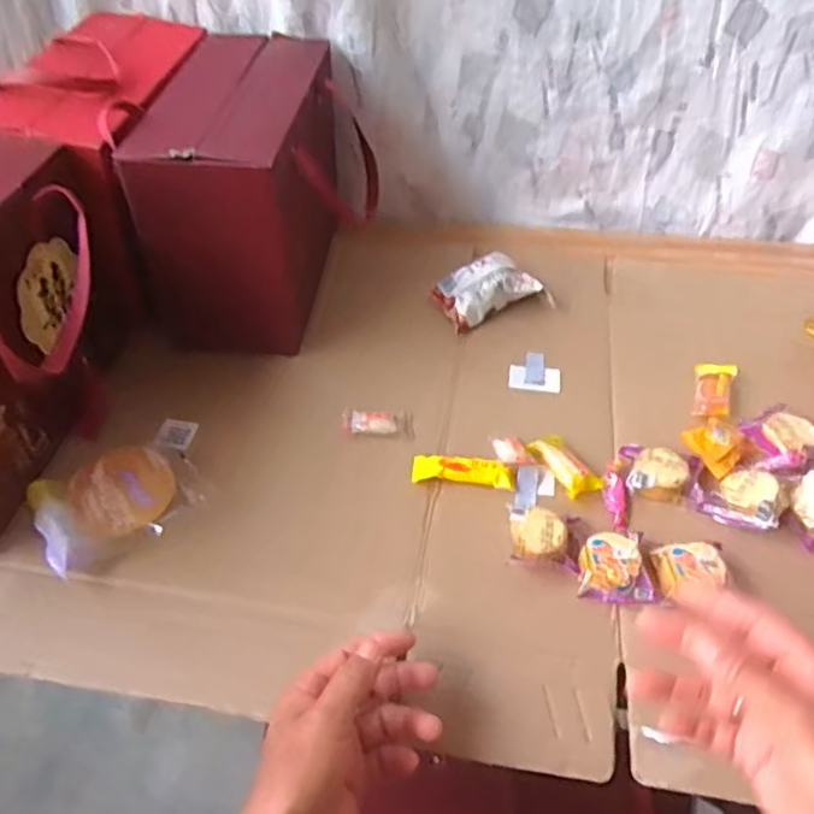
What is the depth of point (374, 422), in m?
0.603
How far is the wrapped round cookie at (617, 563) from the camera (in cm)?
49.8
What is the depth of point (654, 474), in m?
0.547
